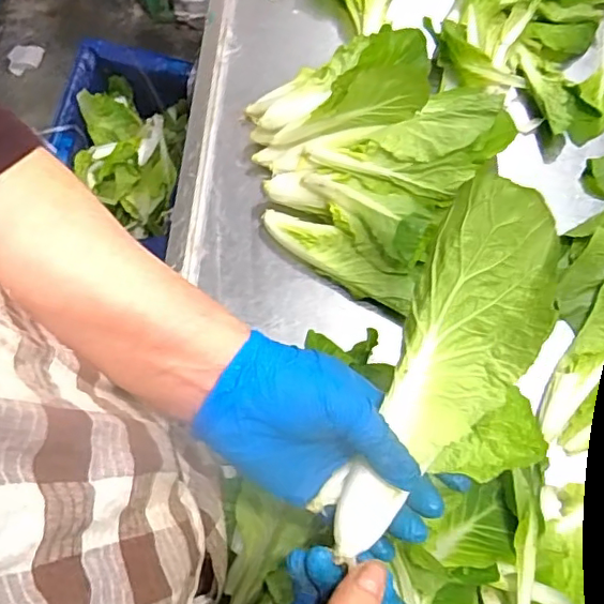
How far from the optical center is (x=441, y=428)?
351 millimetres

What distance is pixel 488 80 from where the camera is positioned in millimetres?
633

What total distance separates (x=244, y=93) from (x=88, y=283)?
43.0 centimetres

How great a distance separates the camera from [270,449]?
12.94 inches

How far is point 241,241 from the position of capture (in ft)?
1.969

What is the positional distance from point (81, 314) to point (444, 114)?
1.305ft

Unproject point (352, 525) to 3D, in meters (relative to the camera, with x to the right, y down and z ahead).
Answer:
(0.027, 0.121, 0.330)

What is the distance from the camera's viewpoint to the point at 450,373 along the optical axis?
35.9 centimetres

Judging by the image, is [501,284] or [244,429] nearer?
[244,429]

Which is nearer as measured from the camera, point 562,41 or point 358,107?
point 358,107

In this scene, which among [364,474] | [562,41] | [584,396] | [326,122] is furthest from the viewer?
[562,41]

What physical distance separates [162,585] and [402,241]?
0.347m

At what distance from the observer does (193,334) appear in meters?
0.315

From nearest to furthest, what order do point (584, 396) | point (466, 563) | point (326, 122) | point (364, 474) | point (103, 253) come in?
point (103, 253), point (364, 474), point (466, 563), point (584, 396), point (326, 122)

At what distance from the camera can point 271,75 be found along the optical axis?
0.682 meters

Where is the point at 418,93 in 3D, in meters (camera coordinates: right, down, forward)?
(0.104, -0.187, 0.549)

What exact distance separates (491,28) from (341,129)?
229 mm

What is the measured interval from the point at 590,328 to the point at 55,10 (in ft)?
6.245

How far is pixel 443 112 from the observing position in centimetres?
56.5

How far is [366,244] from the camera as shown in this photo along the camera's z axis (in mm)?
561

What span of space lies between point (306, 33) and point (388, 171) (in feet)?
0.835

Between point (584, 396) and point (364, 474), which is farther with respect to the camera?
point (584, 396)

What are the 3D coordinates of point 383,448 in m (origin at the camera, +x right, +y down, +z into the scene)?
(0.043, 0.076, 0.319)
